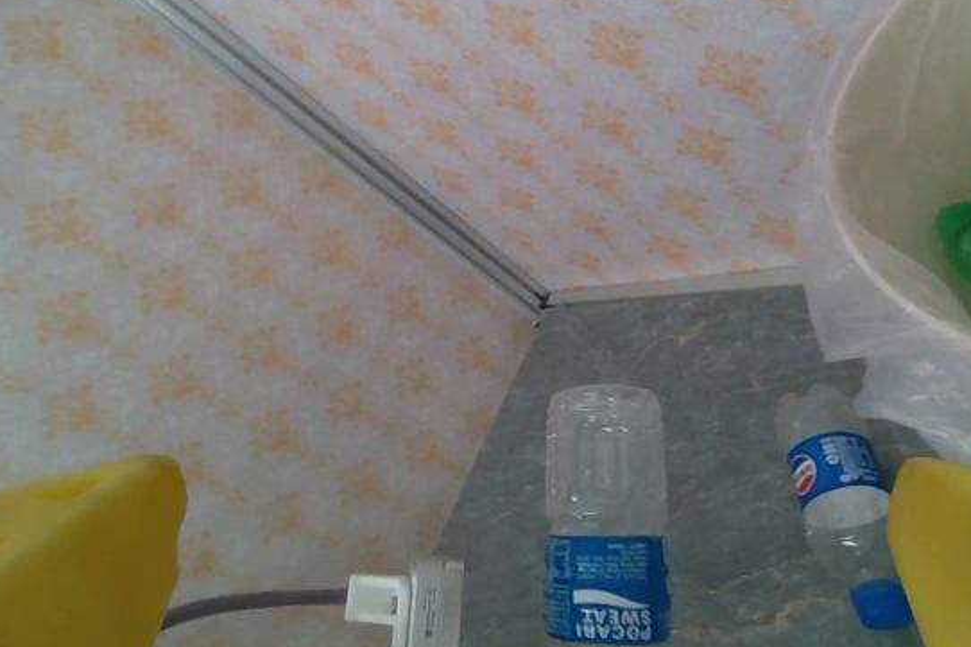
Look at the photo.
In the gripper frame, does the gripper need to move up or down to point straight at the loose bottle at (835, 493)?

Down

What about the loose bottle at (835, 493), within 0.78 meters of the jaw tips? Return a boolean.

True

